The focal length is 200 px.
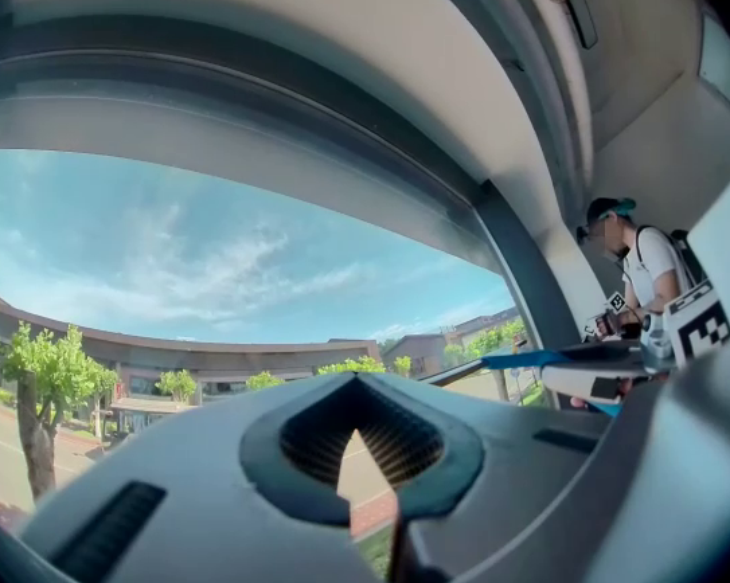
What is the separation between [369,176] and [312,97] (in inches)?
10.87

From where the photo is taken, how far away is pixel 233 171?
0.331 metres

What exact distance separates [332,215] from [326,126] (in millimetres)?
213

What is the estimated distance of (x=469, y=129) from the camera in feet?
1.545

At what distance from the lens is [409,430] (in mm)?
72

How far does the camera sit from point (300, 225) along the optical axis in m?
0.421

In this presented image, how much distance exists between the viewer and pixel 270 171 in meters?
0.379

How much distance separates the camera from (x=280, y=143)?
387mm

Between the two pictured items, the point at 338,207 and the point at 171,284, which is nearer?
the point at 171,284

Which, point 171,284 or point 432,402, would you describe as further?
point 171,284

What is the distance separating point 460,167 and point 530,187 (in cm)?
46.9

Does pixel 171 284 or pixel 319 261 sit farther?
pixel 319 261

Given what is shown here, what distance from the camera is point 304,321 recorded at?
1.343ft

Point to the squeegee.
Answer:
[533,359]

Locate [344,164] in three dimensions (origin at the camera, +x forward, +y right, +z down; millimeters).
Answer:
(493, -52, -350)

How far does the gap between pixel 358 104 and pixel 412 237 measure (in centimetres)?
39.9

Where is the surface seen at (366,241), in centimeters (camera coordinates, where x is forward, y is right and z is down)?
(51.9, 0.4, -13.2)

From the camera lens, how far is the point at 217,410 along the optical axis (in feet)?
0.195
